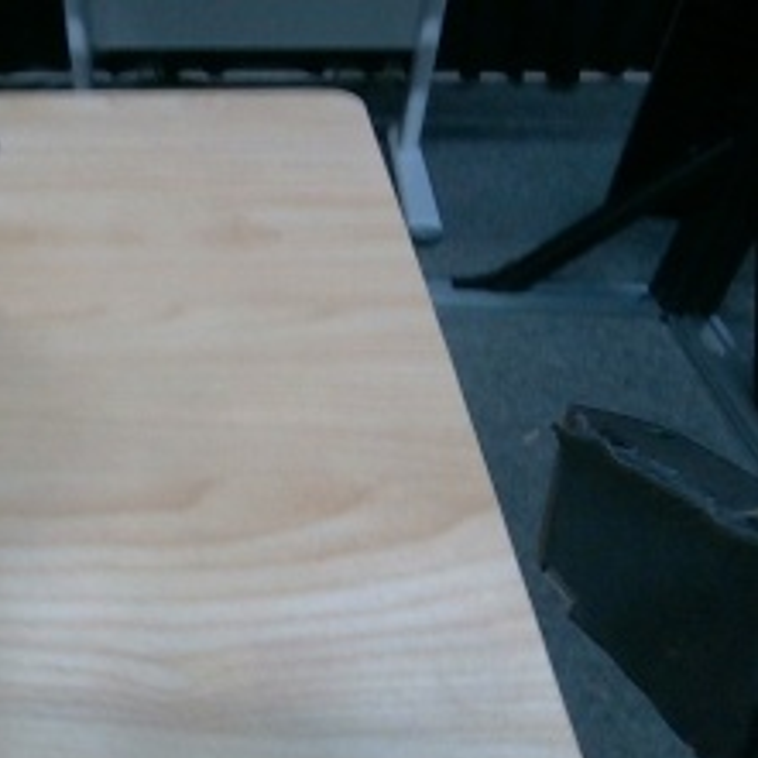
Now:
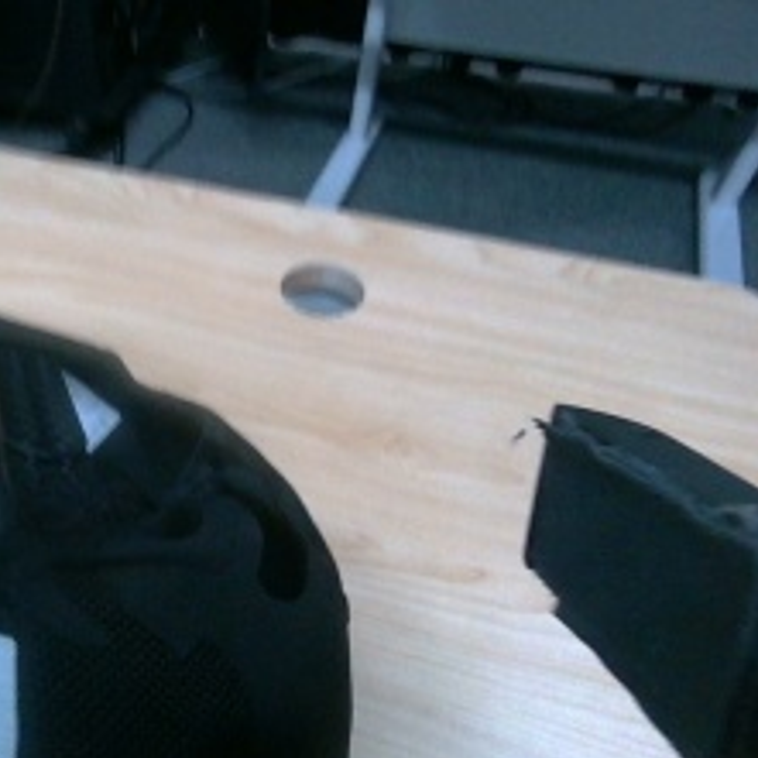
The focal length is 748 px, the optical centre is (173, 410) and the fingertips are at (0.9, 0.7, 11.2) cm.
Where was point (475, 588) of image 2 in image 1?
[94, 320]
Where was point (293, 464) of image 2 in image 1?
out of view
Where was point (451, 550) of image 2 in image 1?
[71, 299]
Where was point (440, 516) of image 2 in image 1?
[63, 278]
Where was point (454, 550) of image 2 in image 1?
[74, 298]
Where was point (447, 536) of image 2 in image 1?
[68, 290]
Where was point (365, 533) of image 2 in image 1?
out of view
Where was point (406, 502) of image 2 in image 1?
[31, 275]
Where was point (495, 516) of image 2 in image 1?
[116, 268]
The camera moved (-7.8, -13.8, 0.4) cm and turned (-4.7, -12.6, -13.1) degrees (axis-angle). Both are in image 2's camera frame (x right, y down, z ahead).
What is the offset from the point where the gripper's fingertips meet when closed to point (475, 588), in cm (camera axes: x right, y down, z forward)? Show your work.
Match in image 1: (94, 320)
Lens distortion: small
Without the rotation = (94, 320) rotated by (4.7, 12.6, 13.1) degrees = (288, 260)
Shift in y = 260 − 588 = -328 px
Pixels from centre = 260 − 410 = -150 px
Depth = (focal length × move down − pixels from centre × move ahead) ÷ shift = (748 × (-13.8) − (-150) × 0.4) ÷ (-328) = (-10322.4 − (-60)) ÷ (-328) = -10262.4 ÷ (-328) = 31.3 cm
Right of the camera = (x − centre x) × depth ÷ focal length = (475 − 173) × 31.3 ÷ 748 = 12.6 cm
Down from the camera = (y − centre y) × depth ÷ focal length = (588 − 410) × 31.3 ÷ 748 = 7.4 cm
From the fingertips = (right, down, depth) − fingertips = (12.6, 7.4, 31.3) − (0.9, 0.7, 11.2) = (11.7, 6.7, 20.1) cm
If I closed now, would that point be between the fingertips? no
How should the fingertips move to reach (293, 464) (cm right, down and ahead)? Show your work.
Match in image 1: out of view, so can't triangulate
Estimated depth ≈ 35.9 cm
Right of the camera = (x − centre x) × depth ÷ focal length = (293 − 173) × 35.9 ÷ 748 = 5.8 cm
Down from the camera = (y − centre y) × depth ÷ focal length = (464 − 410) × 35.9 ÷ 748 = 2.6 cm
From the fingertips = (right, down, depth) − fingertips = (5.8, 2.6, 35.9) − (0.9, 0.7, 11.2) = (4.9, 1.9, 24.7) cm
If I closed now, would that point be between the fingertips? no
